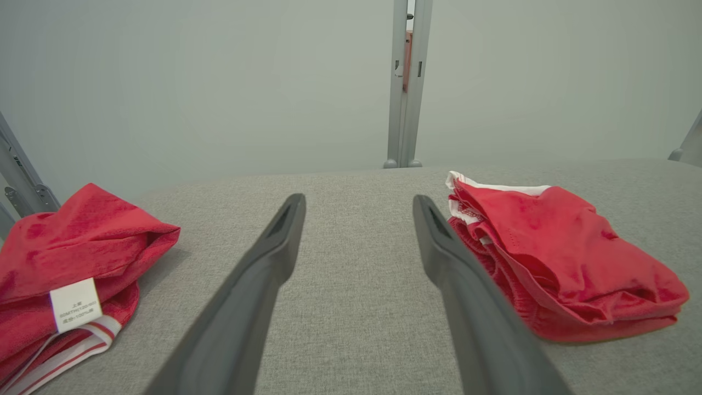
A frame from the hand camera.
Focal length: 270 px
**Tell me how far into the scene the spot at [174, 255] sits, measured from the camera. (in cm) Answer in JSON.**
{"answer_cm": 28}

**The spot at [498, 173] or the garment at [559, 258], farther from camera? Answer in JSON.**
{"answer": "spot at [498, 173]"}

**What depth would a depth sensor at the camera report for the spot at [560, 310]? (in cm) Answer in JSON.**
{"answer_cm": 16}

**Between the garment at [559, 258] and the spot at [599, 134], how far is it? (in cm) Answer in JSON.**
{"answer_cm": 85}

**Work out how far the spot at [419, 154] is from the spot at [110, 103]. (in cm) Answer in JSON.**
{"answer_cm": 81}

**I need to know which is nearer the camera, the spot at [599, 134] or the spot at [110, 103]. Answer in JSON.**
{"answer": "spot at [110, 103]"}

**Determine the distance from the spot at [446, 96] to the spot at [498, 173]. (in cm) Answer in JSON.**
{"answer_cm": 33}

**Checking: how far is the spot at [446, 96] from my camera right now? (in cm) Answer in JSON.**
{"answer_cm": 68}

